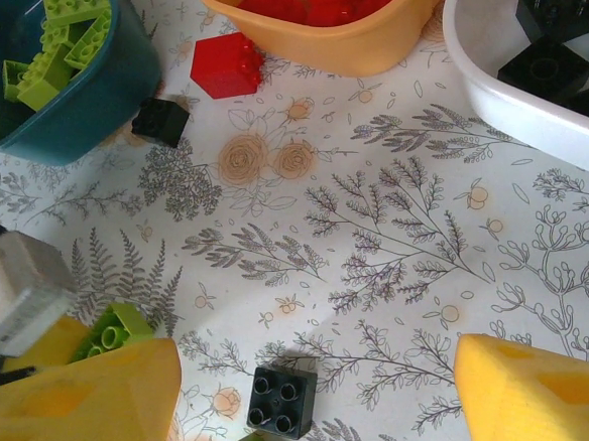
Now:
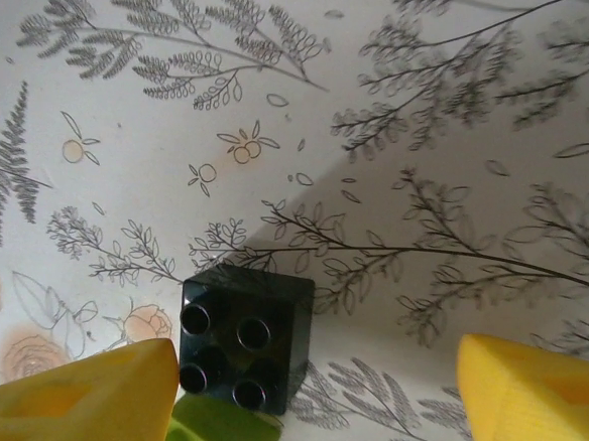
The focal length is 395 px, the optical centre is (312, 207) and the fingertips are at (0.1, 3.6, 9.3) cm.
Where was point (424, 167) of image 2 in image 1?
[368, 319]
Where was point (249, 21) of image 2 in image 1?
[294, 249]
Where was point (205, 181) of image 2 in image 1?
[267, 321]
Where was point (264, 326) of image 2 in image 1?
[293, 388]
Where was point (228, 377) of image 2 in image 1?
[273, 417]
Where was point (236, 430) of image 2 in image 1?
out of view
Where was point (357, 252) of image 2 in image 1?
[338, 359]
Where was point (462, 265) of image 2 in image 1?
[386, 367]
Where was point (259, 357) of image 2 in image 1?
[289, 407]
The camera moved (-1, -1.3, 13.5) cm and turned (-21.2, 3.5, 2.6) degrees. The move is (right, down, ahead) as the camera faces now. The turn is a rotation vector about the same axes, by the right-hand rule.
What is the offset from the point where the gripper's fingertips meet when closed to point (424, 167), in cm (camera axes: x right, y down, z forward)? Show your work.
Match in image 1: (368, 319)
Lens distortion: small
With the camera's turn undone = (368, 319) rotated by (21.2, -3.5, -2.6) degrees = (343, 168)
Parallax in x = 343 - 424 = -81 px
Pixels from centre = 343 - 312 = 31 px
Depth = (focal length × move right - pixels from centre × move ahead) / parallax = (395 × (-1) - 31 × 13.5) / (-81) = (-395 - 418.5) / (-81) = -813.5 / (-81) = 10.0 cm
Right of the camera = (x - centre x) × depth / focal length = (424 - 312) × 10.0 / 395 = 2.8 cm
Down from the camera = (y - centre y) × depth / focal length = (167 - 207) × 10.0 / 395 = -1.0 cm
From the fingertips = (right, down, depth) - fingertips = (2.8, -1.0, 10.0) - (0.1, 3.6, 9.3) = (2.7, -4.6, 0.7) cm
Is that point where the fingertips would close? no
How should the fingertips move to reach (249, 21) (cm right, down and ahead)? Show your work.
Match in image 1: (294, 249)
Lens distortion: small
With the camera's turn undone = (294, 249) rotated by (21.2, -3.5, -2.6) degrees = (267, 101)
Parallax in y = 101 - 21 = 80 px
Pixels from centre = 101 - 207 = -106 px
Depth = (focal length × move down - pixels from centre × move ahead) / parallax = (395 × (-1.3) - (-106) × 13.5) / 80 = (-513.5 - (-1431)) / 80 = 917.5 / 80 = 11.5 cm
Right of the camera = (x - centre x) × depth / focal length = (249 - 312) × 11.5 / 395 = -1.8 cm
Down from the camera = (y - centre y) × depth / focal length = (21 - 207) × 11.5 / 395 = -5.4 cm
From the fingertips = (right, down, depth) - fingertips = (-1.8, -5.4, 11.5) - (0.1, 3.6, 9.3) = (-1.9, -9.0, 2.2) cm
Is that point where the fingertips would close? no
